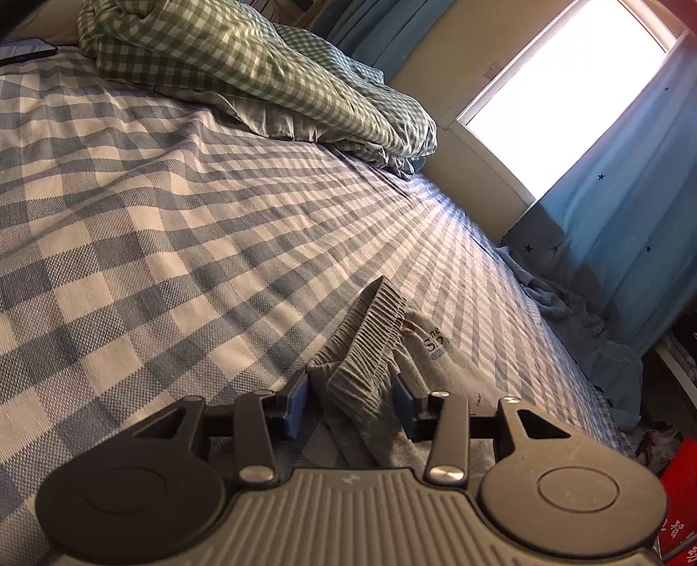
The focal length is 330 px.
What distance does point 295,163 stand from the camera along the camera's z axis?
0.380m

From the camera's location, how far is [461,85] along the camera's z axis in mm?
1076

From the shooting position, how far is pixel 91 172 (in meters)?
0.139

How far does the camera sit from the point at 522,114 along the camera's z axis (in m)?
1.090

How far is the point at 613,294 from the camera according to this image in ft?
3.773

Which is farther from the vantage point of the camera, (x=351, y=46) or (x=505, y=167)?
(x=505, y=167)

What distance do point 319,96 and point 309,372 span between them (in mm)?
441

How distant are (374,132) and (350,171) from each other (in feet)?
0.413

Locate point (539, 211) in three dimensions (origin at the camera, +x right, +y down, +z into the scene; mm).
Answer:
(788, -375, 1154)

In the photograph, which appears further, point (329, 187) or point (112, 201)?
point (329, 187)

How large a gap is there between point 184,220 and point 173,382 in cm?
10.9

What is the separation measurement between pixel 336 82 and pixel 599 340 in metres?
1.384

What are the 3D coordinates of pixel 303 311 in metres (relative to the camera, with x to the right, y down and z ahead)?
(-0.030, 0.006, 0.200)

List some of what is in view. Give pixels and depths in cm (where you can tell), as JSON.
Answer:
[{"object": "checked bed sheet", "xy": [174, 261], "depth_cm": 15.1}, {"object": "window", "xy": [562, 92]}]

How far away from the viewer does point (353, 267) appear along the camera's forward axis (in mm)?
288

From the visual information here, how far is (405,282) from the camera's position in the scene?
1.140 ft

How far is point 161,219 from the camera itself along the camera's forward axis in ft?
0.511

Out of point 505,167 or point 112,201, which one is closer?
point 112,201
